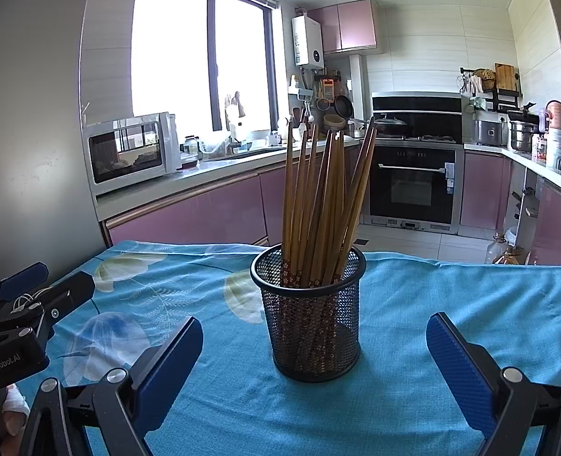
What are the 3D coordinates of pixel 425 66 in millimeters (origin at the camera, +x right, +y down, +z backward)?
(1366, -1625, -2116)

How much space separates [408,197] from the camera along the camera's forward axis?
2185 mm

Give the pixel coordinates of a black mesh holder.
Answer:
[312, 313]

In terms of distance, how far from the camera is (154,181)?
0.95m

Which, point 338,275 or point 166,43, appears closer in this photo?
point 338,275

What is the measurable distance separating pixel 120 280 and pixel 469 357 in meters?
0.49

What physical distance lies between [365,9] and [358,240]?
2269 millimetres

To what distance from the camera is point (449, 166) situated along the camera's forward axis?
1873 mm

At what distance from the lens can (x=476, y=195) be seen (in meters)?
1.81

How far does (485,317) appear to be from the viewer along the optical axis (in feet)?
0.75

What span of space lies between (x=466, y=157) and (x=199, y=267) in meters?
2.15

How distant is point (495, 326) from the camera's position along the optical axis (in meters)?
0.21

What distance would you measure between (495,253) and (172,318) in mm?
1658

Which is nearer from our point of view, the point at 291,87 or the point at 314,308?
the point at 314,308

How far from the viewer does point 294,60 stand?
7.432ft

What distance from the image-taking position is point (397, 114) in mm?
2331

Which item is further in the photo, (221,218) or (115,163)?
(221,218)

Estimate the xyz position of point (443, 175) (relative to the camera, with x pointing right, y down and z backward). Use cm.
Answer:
(130.1, -44.5, -193.6)
